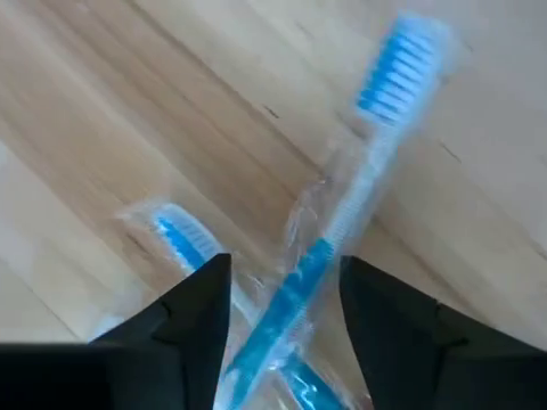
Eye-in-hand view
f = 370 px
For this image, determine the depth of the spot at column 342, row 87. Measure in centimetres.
The estimated depth of the spot at column 342, row 87 from the camera is 11.3 centimetres.

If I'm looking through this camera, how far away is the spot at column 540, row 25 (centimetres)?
In this image, the depth of the spot at column 540, row 25 is roughly 10.1 centimetres.

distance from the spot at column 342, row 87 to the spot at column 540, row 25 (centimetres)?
The Euclidean distance from the spot at column 342, row 87 to the spot at column 540, row 25 measures 5.2 centimetres.

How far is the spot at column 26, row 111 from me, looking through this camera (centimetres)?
The depth of the spot at column 26, row 111 is 13.5 centimetres.

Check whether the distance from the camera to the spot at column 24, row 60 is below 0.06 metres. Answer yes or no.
No.

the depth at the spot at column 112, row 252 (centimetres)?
The estimated depth of the spot at column 112, row 252 from the camera is 14.0 centimetres.

